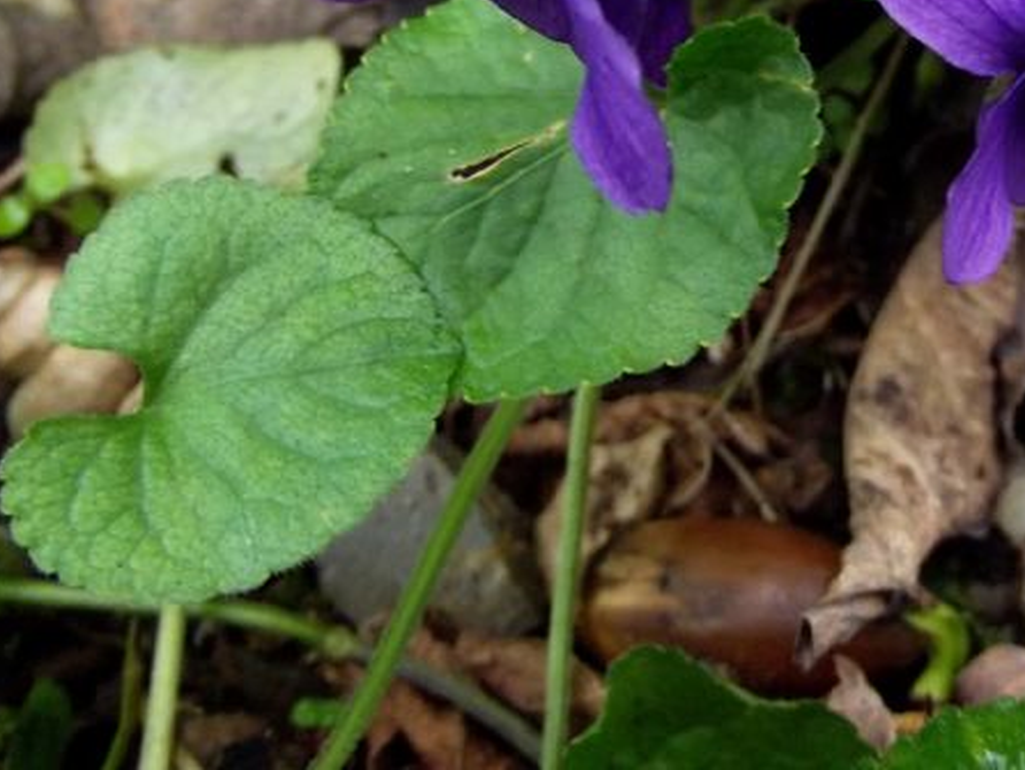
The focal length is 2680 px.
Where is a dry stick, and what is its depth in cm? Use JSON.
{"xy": [812, 235], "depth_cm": 19.3}
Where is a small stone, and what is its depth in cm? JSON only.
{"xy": [467, 573], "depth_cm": 18.5}
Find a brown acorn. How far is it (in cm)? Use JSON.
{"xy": [729, 601], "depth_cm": 18.0}
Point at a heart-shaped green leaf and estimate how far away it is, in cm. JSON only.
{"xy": [541, 210], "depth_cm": 16.4}
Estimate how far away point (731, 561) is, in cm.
18.2
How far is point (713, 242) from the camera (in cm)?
16.1
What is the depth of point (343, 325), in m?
0.155
